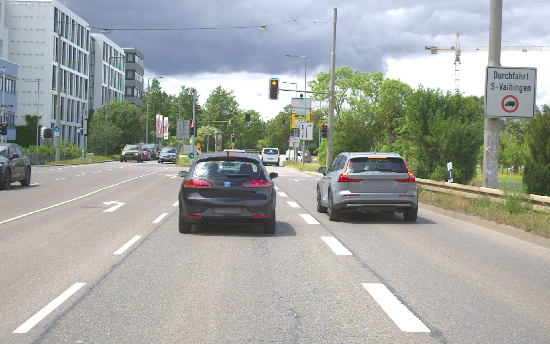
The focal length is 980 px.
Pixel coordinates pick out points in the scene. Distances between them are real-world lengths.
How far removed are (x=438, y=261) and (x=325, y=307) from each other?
4.48 meters

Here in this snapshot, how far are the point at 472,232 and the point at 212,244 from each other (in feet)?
18.8

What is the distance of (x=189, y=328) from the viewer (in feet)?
27.6

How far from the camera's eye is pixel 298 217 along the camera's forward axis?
887 inches

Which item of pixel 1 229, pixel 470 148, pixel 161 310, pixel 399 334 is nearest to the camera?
pixel 399 334

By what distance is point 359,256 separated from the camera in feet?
47.1

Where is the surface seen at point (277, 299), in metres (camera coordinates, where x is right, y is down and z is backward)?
(0.04, 1.34, -10.08)

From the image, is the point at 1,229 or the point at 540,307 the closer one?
the point at 540,307

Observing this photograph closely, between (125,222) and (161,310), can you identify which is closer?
(161,310)

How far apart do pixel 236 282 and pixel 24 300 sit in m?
2.55

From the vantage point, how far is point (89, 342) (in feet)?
25.6

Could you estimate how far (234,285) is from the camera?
11119 millimetres

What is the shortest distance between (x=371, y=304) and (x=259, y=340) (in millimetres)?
2098

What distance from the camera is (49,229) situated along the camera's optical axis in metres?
18.3

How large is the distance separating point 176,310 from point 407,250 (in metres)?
6.65

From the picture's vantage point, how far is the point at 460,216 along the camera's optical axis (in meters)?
22.2

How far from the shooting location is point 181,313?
915cm

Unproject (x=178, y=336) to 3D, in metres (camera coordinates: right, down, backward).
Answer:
(-0.77, 1.36, -8.00)

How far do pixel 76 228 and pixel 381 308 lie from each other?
33.1 ft

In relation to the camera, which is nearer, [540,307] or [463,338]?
[463,338]

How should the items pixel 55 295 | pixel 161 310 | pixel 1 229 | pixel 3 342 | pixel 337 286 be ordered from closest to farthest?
pixel 3 342 → pixel 161 310 → pixel 55 295 → pixel 337 286 → pixel 1 229

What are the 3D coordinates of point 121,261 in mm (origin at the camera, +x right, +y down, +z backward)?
(-2067, 1258, -13341)

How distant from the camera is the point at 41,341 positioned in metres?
7.79
